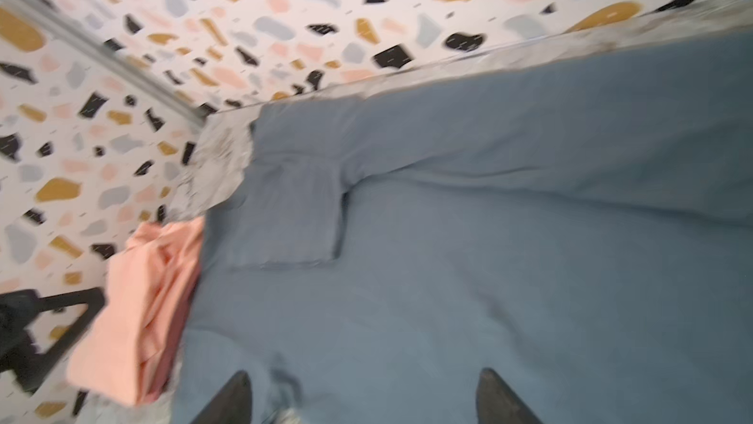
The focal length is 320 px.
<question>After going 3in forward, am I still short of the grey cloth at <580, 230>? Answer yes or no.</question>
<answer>yes</answer>
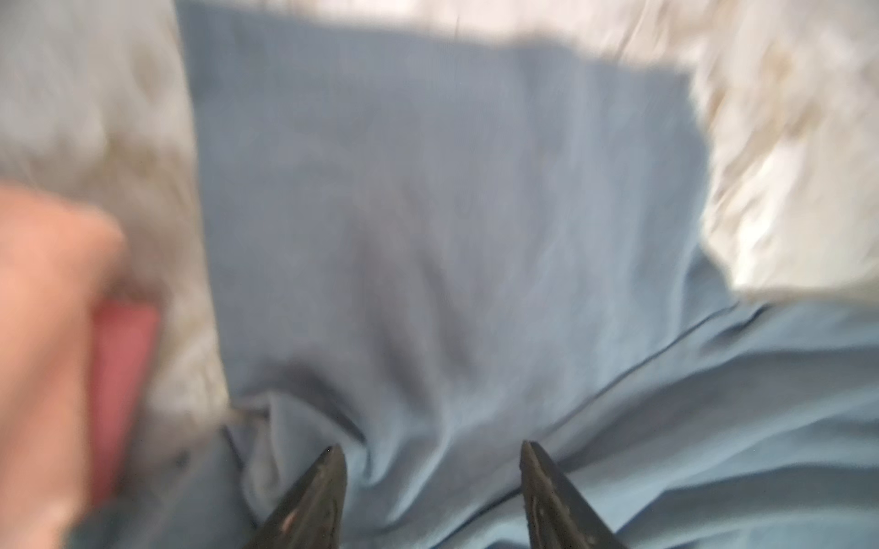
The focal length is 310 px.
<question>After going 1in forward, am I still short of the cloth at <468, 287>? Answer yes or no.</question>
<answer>yes</answer>
